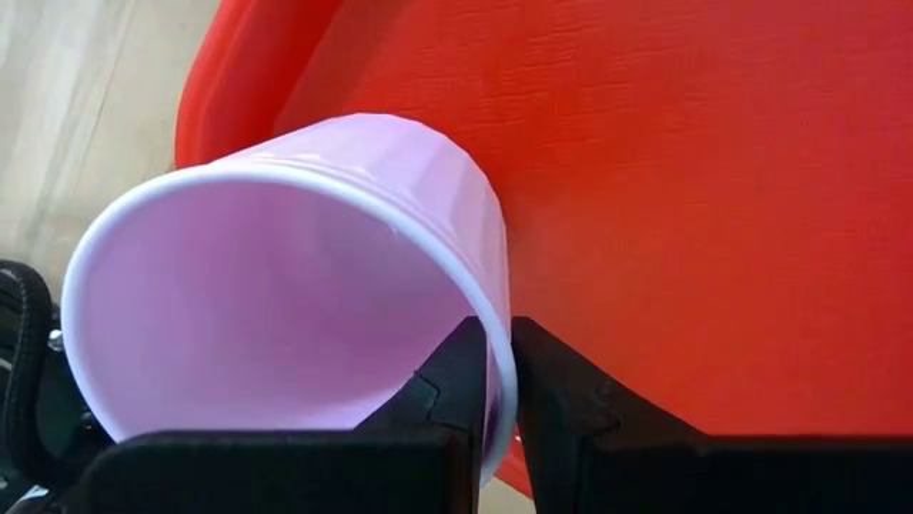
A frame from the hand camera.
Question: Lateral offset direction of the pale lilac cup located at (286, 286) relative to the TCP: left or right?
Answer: left

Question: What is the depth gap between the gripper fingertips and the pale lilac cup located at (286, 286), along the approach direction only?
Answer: 4.5 cm

